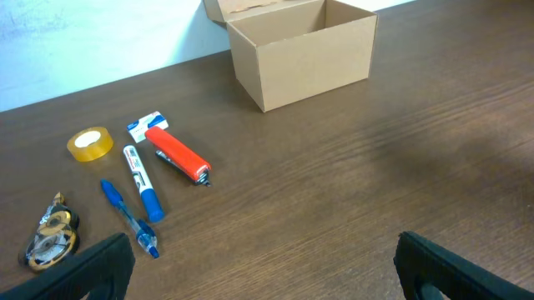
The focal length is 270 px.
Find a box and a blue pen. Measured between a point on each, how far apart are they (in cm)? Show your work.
Box: at (303, 40), depth ≈ 36.3 cm
Blue pen: at (145, 236), depth ≈ 26.2 cm
Difference in the image plane ≈ 28.5 cm
Depth difference = 36.3 - 26.2 = 10.1 cm
Total distance = √(difference in the image plane² + depth difference²) = √(28.5² + 10.1²) = 30.2 cm
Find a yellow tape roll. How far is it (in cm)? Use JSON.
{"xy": [89, 144], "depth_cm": 36.7}
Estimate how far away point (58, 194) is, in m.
0.314
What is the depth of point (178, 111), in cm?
44.1
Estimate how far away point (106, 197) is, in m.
0.318
